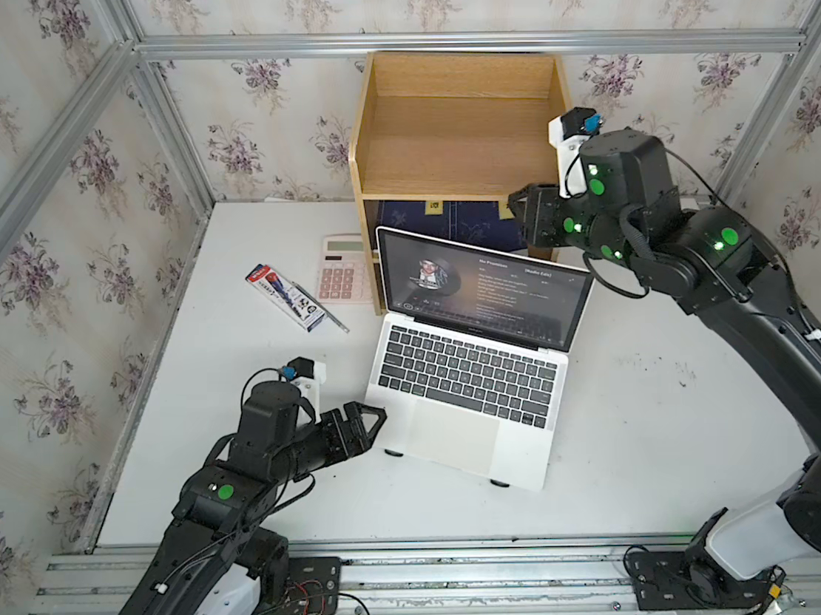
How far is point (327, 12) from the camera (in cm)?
95.4
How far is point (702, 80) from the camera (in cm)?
106.1
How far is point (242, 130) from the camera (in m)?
1.14
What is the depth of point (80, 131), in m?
0.79
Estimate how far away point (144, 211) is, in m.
1.04
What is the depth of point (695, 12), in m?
0.96
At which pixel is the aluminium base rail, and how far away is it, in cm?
(541, 602), 73.9 cm
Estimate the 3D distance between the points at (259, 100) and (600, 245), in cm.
83.0
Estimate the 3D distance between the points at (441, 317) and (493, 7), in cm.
54.8
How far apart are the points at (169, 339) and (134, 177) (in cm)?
31.0
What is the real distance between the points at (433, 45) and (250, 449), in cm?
73.0
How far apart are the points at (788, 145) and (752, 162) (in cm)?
11.2
